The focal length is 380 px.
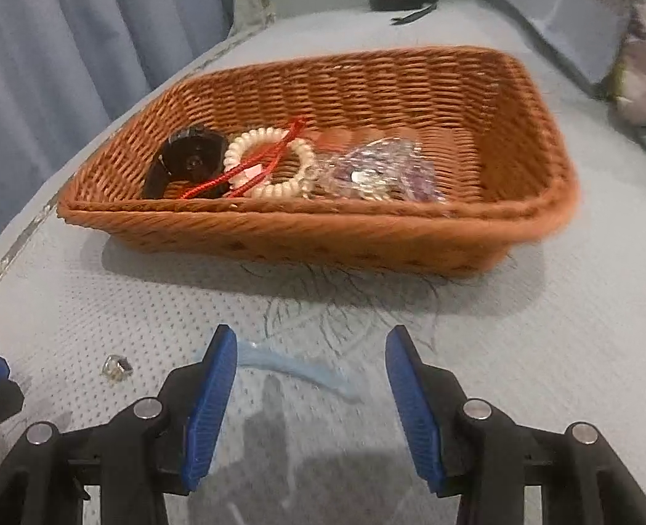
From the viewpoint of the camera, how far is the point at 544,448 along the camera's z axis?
6.8 centimetres

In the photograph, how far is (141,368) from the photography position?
178 mm

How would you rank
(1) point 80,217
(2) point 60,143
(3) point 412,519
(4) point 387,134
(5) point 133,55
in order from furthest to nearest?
(5) point 133,55 → (2) point 60,143 → (4) point 387,134 → (1) point 80,217 → (3) point 412,519

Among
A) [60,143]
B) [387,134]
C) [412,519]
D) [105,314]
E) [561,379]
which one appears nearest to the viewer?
[412,519]

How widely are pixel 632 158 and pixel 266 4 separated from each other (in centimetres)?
104.6

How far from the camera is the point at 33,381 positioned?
0.598 ft

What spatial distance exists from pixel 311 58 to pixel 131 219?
191 millimetres

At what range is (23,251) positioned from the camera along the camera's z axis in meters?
0.299

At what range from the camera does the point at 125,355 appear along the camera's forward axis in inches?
7.31

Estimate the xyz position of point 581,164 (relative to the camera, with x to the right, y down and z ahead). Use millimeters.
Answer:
(199, -72, 235)

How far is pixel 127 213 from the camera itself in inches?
6.64

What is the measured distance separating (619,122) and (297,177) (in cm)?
33.2

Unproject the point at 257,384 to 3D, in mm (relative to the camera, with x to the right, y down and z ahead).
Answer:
(-29, 54, 161)

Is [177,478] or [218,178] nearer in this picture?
[177,478]

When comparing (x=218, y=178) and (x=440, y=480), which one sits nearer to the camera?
(x=440, y=480)

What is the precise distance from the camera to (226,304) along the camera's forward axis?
197mm

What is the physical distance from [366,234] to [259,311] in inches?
3.22

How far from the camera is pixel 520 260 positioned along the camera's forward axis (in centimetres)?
18.2

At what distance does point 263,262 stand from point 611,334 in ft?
0.622

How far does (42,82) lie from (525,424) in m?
0.806

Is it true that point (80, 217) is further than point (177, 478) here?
Yes

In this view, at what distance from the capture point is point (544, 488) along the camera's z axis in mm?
66

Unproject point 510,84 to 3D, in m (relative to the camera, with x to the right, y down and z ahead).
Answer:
(0.115, -0.107, 0.192)
